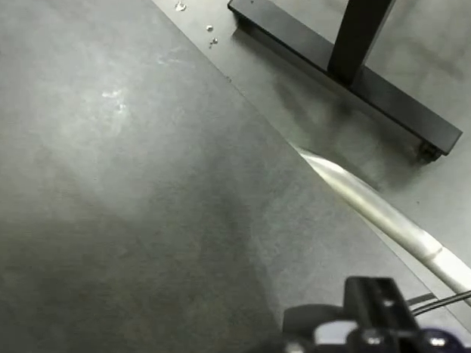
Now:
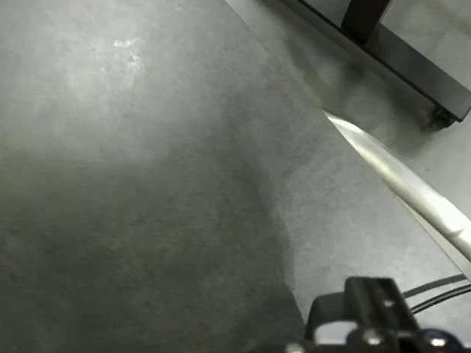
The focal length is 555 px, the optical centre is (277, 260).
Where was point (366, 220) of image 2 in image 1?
[339, 246]
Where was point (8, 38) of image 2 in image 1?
[6, 93]
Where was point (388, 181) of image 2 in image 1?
[359, 209]
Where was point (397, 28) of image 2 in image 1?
[380, 69]
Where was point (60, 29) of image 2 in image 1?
[53, 84]
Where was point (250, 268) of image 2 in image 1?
[232, 295]
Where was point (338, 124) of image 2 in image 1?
[310, 159]
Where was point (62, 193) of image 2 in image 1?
[56, 231]
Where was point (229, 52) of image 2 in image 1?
[207, 98]
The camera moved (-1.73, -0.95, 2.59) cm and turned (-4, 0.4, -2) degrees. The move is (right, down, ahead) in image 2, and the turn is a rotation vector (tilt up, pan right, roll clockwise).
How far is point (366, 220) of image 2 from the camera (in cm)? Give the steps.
In image 1: (339, 246)
Lens distortion: small
Without the rotation = (339, 246) rotated by (4, -0.4, 2) degrees = (336, 209)
Shift in x = 336 - 366 = -30 px
Pixels from centre = 336 - 277 = 59 px
Depth = (focal length · move right - pixels from centre · move ahead) / shift = (555 · (-1.73) - 59 · 2.59) / (-30) = (-960.15 - 152.81) / (-30) = -1112.96 / (-30) = 37.1 cm
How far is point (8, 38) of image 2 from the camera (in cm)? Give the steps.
In image 1: (6, 93)
Lens distortion: small
Without the rotation = (6, 93) rotated by (4, -0.4, 2) degrees = (1, 39)
Shift in x = 1 - 8 = -7 px, too small to triangulate
Estimated depth ≈ 35.9 cm
